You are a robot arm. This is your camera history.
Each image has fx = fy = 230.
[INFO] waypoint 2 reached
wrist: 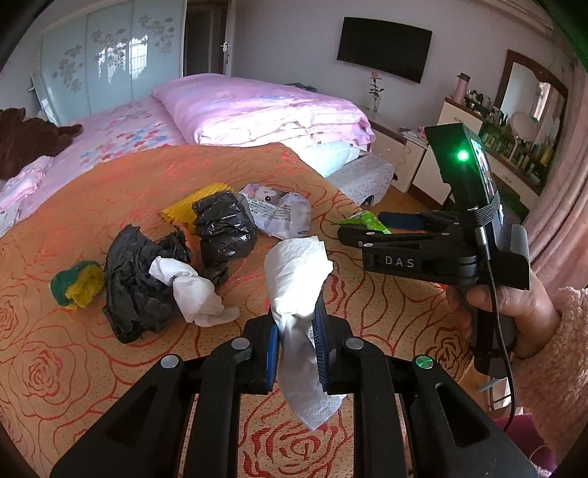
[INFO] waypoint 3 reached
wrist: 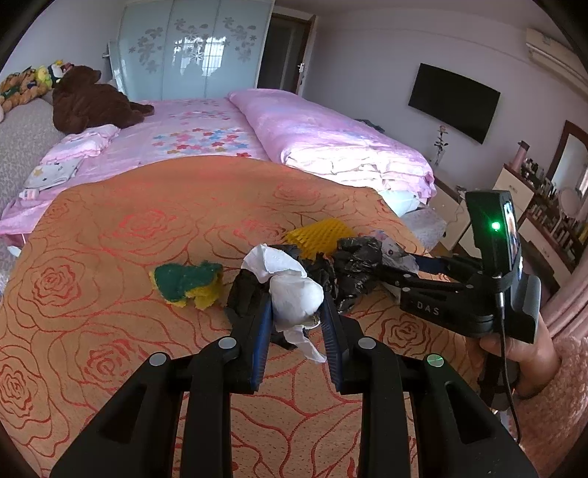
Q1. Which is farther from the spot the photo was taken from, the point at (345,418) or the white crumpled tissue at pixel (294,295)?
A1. The point at (345,418).

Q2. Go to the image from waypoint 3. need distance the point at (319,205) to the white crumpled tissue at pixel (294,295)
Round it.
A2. 24 cm.

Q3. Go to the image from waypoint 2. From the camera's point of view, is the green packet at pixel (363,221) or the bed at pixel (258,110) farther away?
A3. The bed.

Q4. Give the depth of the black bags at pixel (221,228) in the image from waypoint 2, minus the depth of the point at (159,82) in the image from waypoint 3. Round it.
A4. -210 cm.

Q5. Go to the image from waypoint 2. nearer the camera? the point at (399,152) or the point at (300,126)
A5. The point at (300,126).

